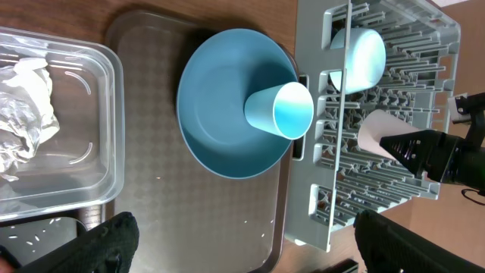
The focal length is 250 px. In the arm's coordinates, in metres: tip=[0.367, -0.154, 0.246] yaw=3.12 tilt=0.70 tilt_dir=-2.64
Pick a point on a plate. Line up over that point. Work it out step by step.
Plate: pixel (239, 64)
Where the gripper would land: (121, 142)
Gap right in the image ~ 0.167 m
Gap up in the image ~ 0.107 m
Image right, in the arm's axes = (cos(yaw), sin(yaw)) = (cos(3.12), sin(3.12)) = (-1.000, 0.022)
Image up, in the arm's axes = (-sin(yaw), cos(yaw)) = (-0.022, -1.000)
Move = gap right * image right + gap up * image up = 0.167 * (-1.000, 0.022) + 0.107 * (-0.022, -1.000) = (-0.169, -0.103) m
Goal = tip + move = (0.367, -0.154) + (-0.169, -0.103) = (0.198, -0.257) m
Length of the move = sqrt((-0.169)**2 + (-0.103)**2) = 0.198 m
Already lined up (within 0.02 m)? 0.198 >= 0.02, so no
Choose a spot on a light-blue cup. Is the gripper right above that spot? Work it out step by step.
Light-blue cup: pixel (265, 106)
Where the gripper would land: (121, 142)
Gap right in the image ~ 0.166 m
Gap up in the image ~ 0.044 m
Image right, in the arm's axes = (cos(yaw), sin(yaw)) = (cos(3.12), sin(3.12)) = (-1.000, 0.022)
Image up, in the arm's axes = (-sin(yaw), cos(yaw)) = (-0.022, -1.000)
Move = gap right * image right + gap up * image up = 0.166 * (-1.000, 0.022) + 0.044 * (-0.022, -1.000) = (-0.167, -0.040) m
Goal = tip + move = (0.367, -0.154) + (-0.167, -0.040) = (0.200, -0.194) m
Length of the move = sqrt((-0.167)**2 + (-0.040)**2) = 0.172 m
Lined up (within 0.02 m)? 0.172 >= 0.02, so no
